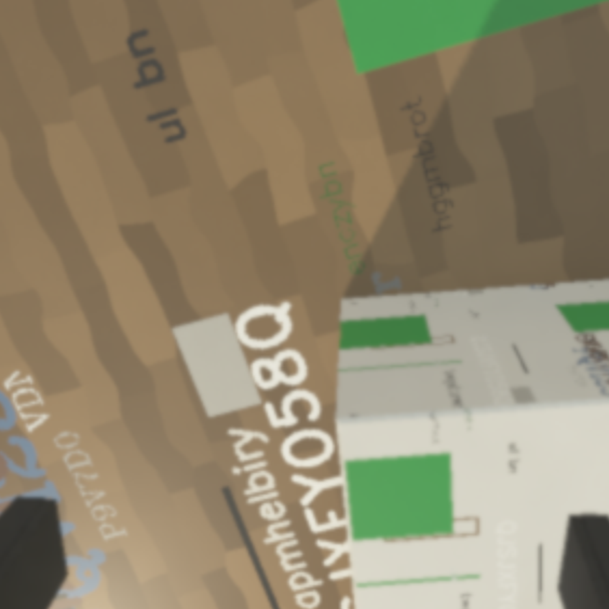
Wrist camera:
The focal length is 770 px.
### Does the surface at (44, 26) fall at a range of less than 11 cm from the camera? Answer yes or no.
No

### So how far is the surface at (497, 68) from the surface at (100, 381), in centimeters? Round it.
14

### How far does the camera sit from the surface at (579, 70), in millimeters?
193

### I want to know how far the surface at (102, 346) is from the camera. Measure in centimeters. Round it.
23

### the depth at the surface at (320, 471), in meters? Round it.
0.24

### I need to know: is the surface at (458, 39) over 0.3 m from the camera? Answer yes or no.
No

